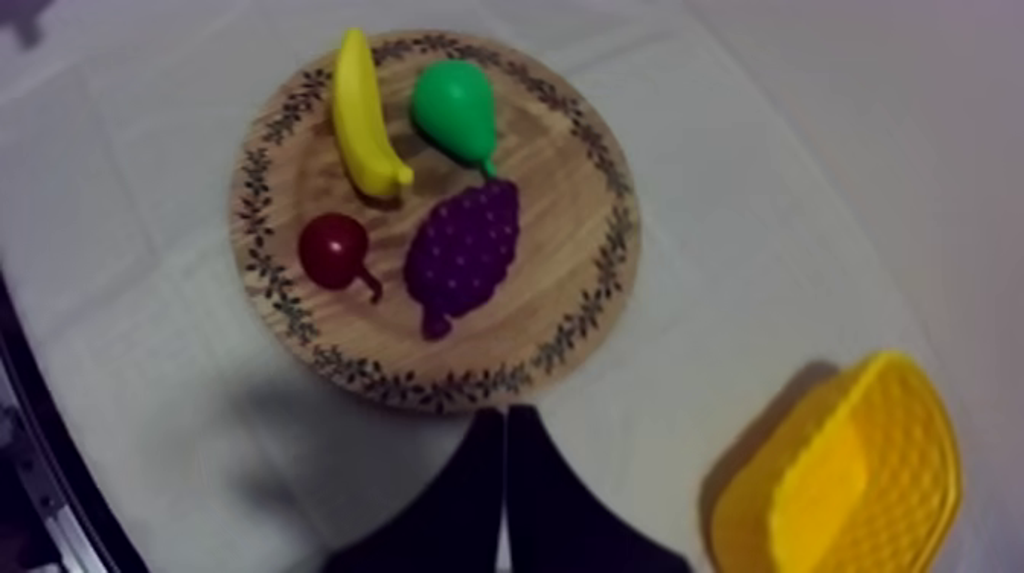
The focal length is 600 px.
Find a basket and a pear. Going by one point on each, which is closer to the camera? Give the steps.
Basket: at (854, 486), depth ≈ 48.2 cm
Pear: at (454, 112), depth ≈ 41.8 cm
Compare the depths: 41.8 < 48.2
Answer: pear
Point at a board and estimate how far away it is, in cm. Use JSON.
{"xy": [567, 180], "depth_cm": 47.3}
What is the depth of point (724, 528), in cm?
39.3
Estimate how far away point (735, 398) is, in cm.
46.6
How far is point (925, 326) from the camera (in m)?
0.576
